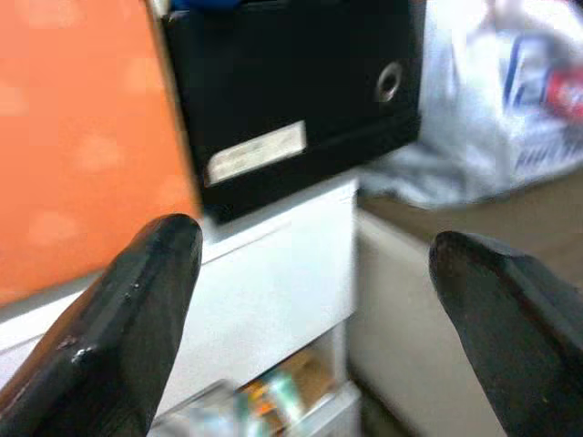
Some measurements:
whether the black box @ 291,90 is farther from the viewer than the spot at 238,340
No
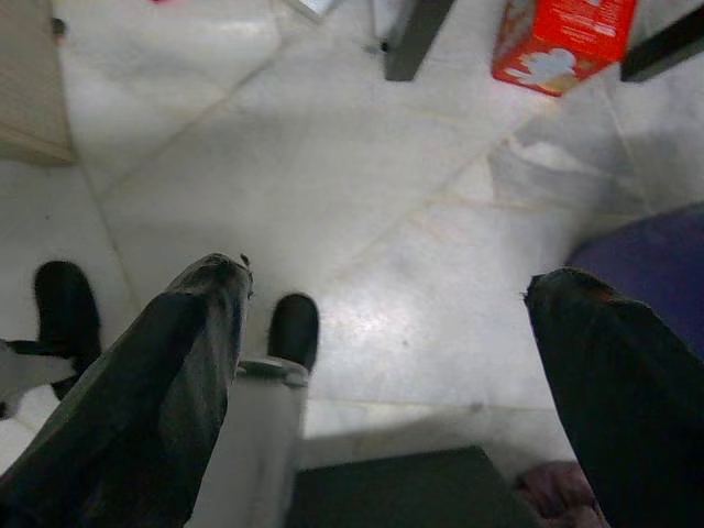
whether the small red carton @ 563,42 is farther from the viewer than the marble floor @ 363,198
No
